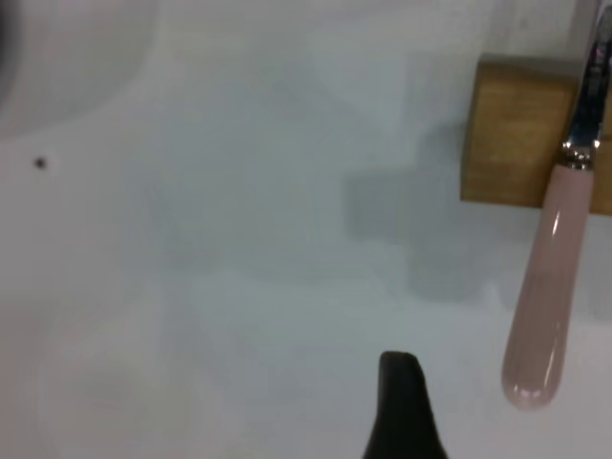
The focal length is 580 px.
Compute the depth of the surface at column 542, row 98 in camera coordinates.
Around 142 millimeters
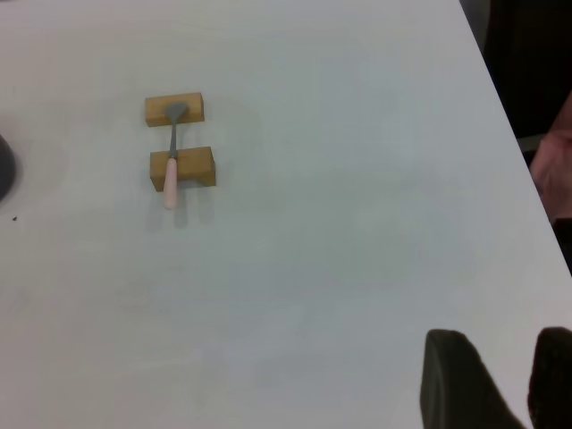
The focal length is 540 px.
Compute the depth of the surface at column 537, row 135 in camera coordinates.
Around 1069 millimeters
